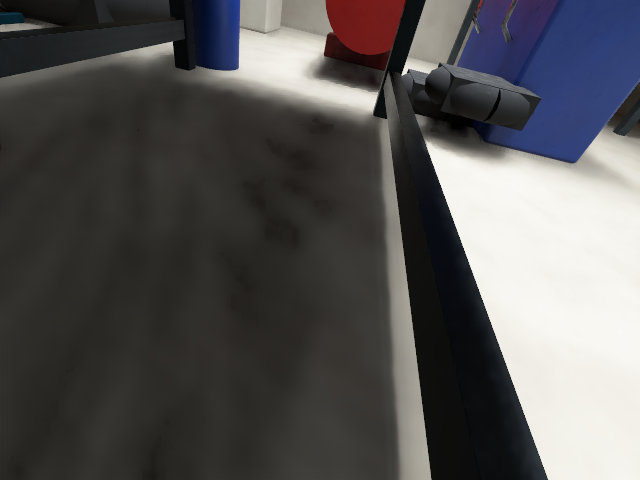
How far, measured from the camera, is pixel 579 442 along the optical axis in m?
0.608

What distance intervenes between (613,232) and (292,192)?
1.450 metres

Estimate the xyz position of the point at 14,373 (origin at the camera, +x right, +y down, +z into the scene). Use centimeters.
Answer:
(-51.2, 22.4, 51.3)

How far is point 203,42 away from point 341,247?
1.944 meters

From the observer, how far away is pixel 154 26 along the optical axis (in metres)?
1.600

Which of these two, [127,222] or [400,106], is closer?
[127,222]

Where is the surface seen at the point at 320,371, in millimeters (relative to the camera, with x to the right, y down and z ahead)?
(1, 265, 618)

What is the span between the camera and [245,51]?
2.826 m

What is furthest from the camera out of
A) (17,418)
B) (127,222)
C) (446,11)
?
(446,11)

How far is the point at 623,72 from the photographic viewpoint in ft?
5.608

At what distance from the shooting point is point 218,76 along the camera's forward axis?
205.3cm

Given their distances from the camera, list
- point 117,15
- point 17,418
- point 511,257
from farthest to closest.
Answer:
point 117,15 > point 511,257 > point 17,418

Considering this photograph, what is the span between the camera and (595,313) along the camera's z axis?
36.27 inches

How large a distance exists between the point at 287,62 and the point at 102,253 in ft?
8.742

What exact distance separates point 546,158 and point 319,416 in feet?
7.569

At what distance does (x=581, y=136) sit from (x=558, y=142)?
0.124 m

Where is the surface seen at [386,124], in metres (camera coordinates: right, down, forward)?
(0.424, -0.737, 1.953)

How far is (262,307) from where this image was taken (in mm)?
709

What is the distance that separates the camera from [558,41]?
166.4cm

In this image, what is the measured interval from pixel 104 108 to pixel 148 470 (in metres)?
1.461

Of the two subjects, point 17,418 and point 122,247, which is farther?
point 122,247

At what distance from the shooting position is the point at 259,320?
26.81 inches

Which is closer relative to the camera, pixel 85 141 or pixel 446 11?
pixel 85 141
